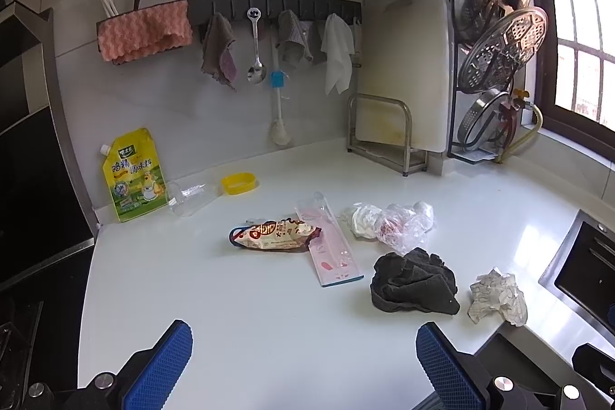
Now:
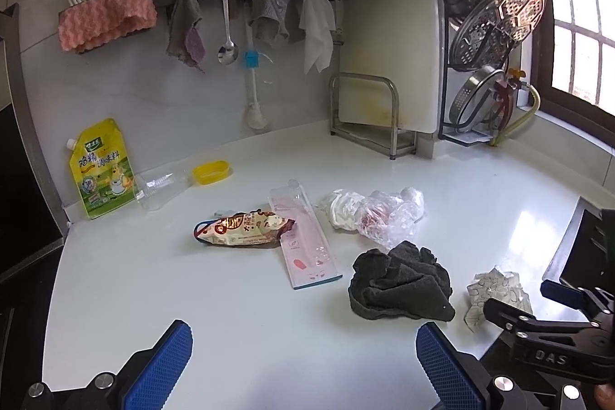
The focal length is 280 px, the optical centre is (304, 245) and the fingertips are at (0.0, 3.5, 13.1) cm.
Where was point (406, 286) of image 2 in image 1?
[419, 284]
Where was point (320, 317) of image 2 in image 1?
[344, 310]
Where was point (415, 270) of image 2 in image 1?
[426, 270]
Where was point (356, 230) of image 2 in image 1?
[375, 238]
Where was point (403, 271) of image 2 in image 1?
[416, 272]
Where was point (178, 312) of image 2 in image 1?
[199, 311]
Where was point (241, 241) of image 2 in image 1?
[274, 245]
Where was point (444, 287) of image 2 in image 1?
[450, 285]
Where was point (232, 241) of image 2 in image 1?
[265, 245]
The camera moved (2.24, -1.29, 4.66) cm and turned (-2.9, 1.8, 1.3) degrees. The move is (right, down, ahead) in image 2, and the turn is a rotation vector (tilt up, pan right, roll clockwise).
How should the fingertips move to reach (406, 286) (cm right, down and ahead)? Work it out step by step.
Match in image 1: (419, 284)
Lens distortion: small
With the camera's turn undone = (419, 284) rotated by (2.9, -1.8, -1.3) degrees = (409, 267)
Shift in y = 267 - 286 = -19 px
Pixels from centre = 267 - 245 = 22 px
Depth = (focal length · move down - pixels from centre · move ahead) / shift = (280 · (-1.29) - 22 · 4.66) / (-19) = (-361.2 - 102.52) / (-19) = -463.72 / (-19) = 24.4 cm
Right of the camera ≈ 9.4 cm
Down from the camera ≈ 3.8 cm
From the fingertips = (right, down, depth) - fingertips = (9.4, 3.8, 24.4) - (0.0, 3.5, 13.1) = (9.4, 0.3, 11.3) cm
Between the fingers? no
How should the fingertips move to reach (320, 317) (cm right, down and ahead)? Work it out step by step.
Match in image 1: (344, 310)
Lens distortion: small
With the camera's turn undone = (344, 310) rotated by (2.9, -1.8, -1.3) degrees = (336, 294)
Shift in y = 294 - 317 = -23 px
Pixels from centre = 294 - 245 = 49 px
Depth = (focal length · move down - pixels from centre · move ahead) / shift = (280 · (-1.29) - 49 · 4.66) / (-23) = (-361.2 - 228.34) / (-23) = -589.54 / (-23) = 25.6 cm
Right of the camera ≈ 1.4 cm
Down from the camera ≈ 6.8 cm
From the fingertips = (right, down, depth) - fingertips = (1.4, 6.8, 25.6) - (0.0, 3.5, 13.1) = (1.4, 3.3, 12.5) cm
Between the fingers? no
